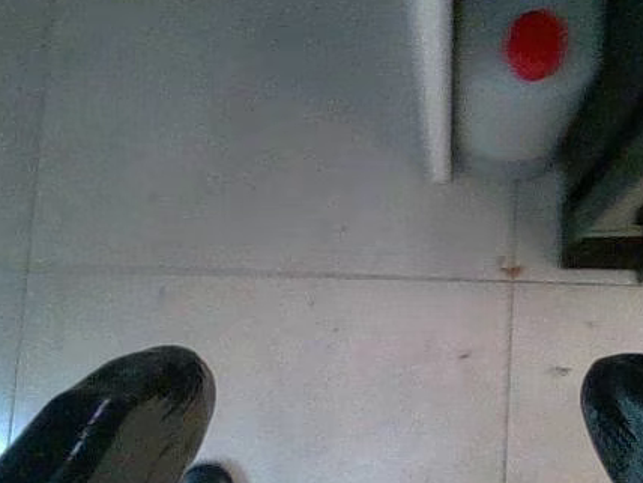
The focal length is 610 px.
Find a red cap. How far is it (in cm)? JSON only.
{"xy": [532, 53], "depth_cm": 45.6}
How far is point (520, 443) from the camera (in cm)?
65.1
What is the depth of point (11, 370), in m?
0.74
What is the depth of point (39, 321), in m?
0.74
